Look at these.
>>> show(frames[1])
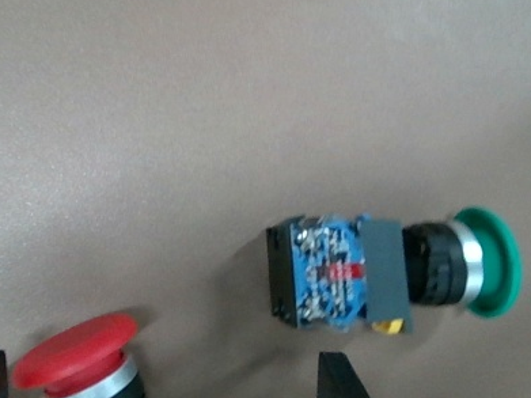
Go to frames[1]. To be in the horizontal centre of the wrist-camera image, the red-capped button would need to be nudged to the right.
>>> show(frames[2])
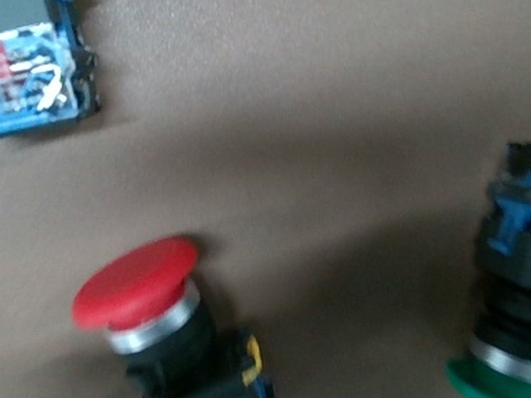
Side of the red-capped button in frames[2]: left.
